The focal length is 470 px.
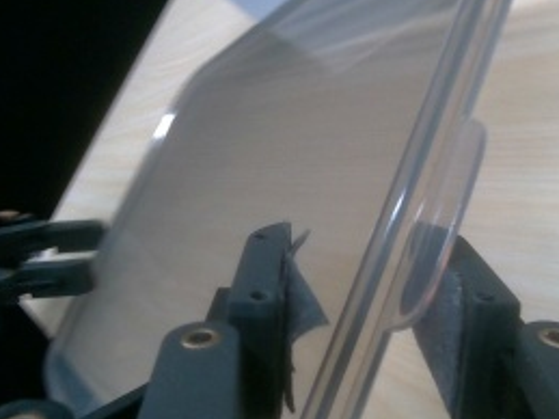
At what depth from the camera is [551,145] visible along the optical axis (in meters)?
0.136

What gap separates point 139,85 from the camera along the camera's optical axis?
1.587 ft

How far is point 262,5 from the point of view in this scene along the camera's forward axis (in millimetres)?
320

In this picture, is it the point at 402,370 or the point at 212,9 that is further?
the point at 212,9

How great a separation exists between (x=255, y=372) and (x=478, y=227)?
0.314ft

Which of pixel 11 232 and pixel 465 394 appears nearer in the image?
pixel 465 394

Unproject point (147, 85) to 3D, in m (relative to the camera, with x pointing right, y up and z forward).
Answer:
(-0.125, 0.119, 0.464)

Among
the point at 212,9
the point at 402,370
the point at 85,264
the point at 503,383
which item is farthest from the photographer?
the point at 212,9

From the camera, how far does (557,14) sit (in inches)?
6.12

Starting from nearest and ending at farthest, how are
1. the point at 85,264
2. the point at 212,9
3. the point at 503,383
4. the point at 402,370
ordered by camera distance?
1. the point at 503,383
2. the point at 402,370
3. the point at 85,264
4. the point at 212,9

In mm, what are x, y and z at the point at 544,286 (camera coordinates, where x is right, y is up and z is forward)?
(71, -20, 120)

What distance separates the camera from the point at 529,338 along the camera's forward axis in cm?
6.5

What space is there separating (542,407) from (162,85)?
422mm

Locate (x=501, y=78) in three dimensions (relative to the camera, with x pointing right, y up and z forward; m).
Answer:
(0.078, 0.046, 0.160)

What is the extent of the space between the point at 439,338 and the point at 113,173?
0.391 meters

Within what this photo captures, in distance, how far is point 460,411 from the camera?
0.073 m

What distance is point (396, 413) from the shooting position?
0.133 m

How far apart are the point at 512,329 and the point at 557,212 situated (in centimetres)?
7.3

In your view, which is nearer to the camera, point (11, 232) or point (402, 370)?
point (402, 370)

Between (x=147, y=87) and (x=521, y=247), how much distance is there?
40.5cm

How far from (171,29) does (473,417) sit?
490 millimetres

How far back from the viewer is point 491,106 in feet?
0.521

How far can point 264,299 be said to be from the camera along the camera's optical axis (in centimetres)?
7.4
